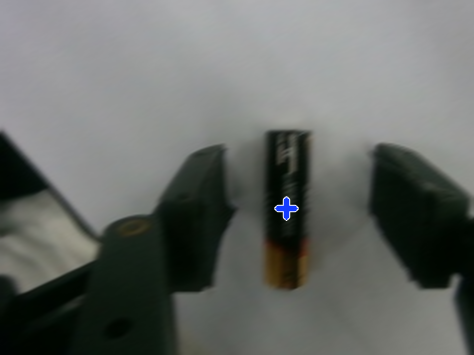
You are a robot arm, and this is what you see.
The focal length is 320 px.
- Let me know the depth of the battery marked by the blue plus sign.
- 4.0 in
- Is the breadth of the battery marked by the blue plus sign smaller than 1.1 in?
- Yes
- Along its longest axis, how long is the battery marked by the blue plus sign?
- 2.0 in
